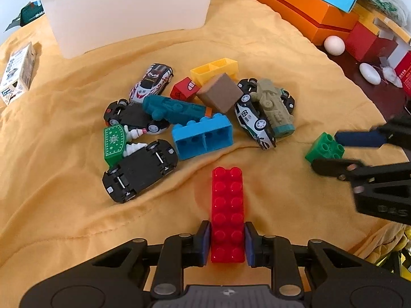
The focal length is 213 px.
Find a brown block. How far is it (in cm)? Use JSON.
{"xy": [219, 95], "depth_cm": 18.6}
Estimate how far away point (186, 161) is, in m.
0.179
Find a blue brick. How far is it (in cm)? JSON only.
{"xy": [202, 136], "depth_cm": 17.2}
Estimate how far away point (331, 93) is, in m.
0.253
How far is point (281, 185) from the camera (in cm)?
18.4
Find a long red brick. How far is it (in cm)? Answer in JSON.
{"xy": [227, 196], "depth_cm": 15.2}
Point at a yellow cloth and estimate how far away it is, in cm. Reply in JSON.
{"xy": [70, 190], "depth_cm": 14.9}
